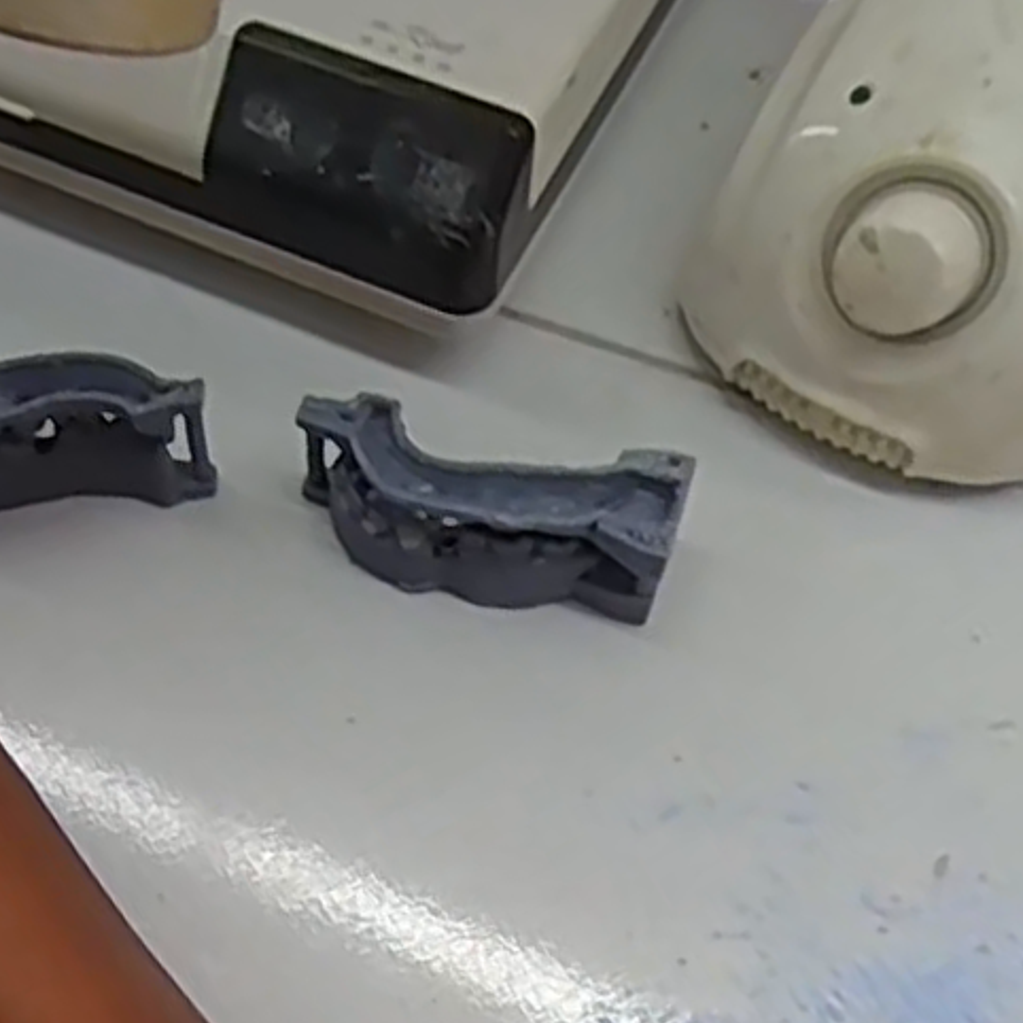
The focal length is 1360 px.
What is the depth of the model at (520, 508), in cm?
31.5
